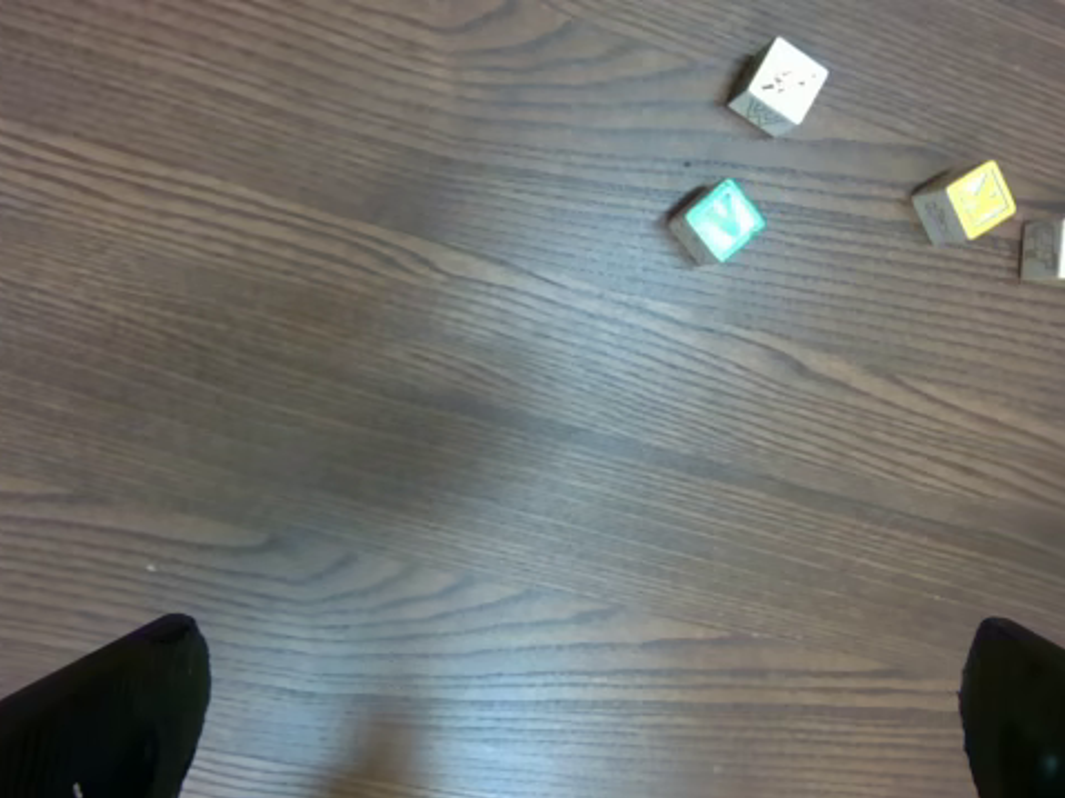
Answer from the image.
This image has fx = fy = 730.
Quick check: width of the yellow block at (979,192)?
A. 16 millimetres
B. 30 millimetres
B.
How far is the yellow block at (979,192) from where the picture was taken?
A. 357 millimetres
B. 236 millimetres
C. 540 millimetres
A.
